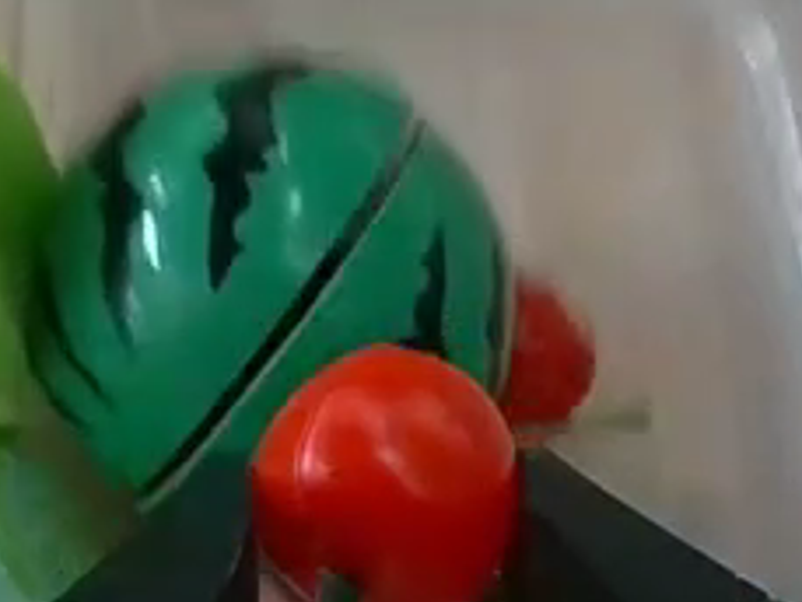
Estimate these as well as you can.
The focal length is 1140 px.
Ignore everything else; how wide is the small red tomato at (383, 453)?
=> Approx. 0.9 inches.
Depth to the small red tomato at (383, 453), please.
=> Approx. 3.6 inches.
